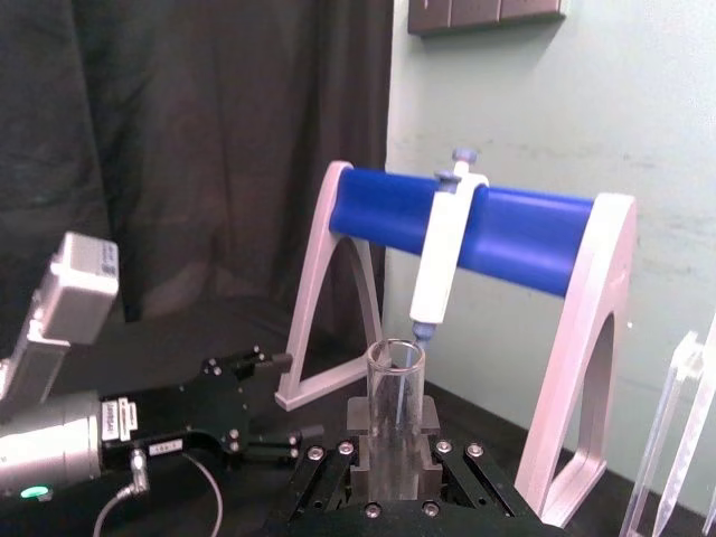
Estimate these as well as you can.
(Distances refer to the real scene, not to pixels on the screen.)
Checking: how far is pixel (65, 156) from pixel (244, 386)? Around 15.0 inches.
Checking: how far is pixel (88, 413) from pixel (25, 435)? Around 1.3 inches.
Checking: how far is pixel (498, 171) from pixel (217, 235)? Around 19.5 inches.
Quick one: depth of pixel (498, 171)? Around 29.4 inches.
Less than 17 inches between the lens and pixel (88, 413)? Yes.
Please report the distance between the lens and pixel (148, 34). Around 23.8 inches.
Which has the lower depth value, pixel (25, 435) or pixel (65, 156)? Pixel (25, 435).
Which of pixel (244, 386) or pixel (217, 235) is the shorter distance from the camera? Pixel (244, 386).
